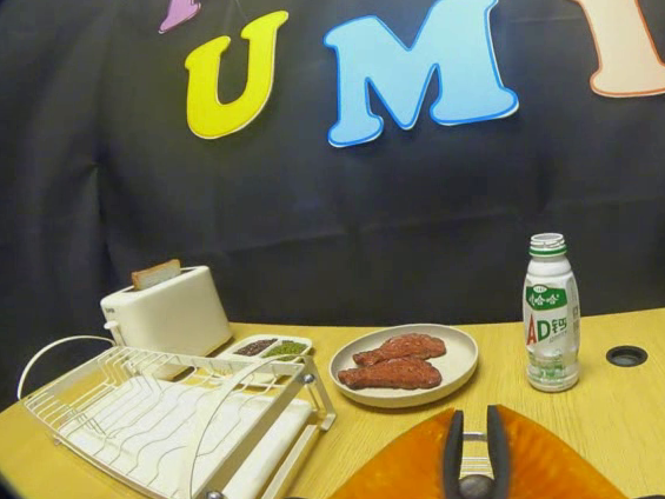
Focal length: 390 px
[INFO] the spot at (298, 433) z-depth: 37.8 centimetres.
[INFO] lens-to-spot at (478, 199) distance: 59.2 centimetres.
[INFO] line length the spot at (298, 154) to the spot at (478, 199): 36.1 centimetres.
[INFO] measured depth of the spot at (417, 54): 59.7 centimetres.
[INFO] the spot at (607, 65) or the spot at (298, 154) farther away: The spot at (298, 154).
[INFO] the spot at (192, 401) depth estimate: 48.6 centimetres.
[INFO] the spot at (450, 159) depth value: 60.3 centimetres.
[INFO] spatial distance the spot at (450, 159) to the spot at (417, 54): 23.4 centimetres.
